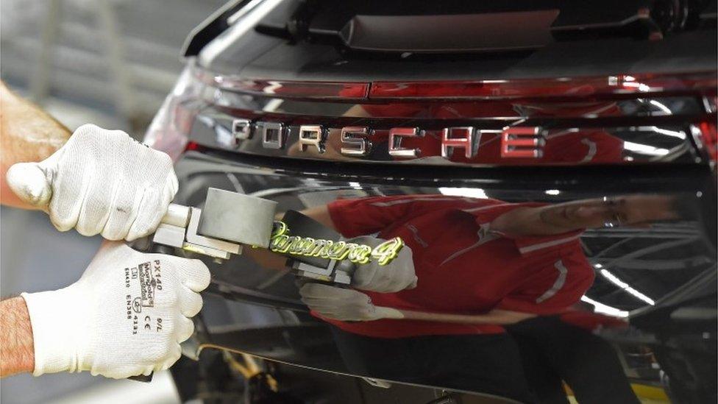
I'd like to know the width of the metal tool.
=> 0.08 metres
How far into the scene is the metal tool, counting from the camera?
=> 1.47 metres
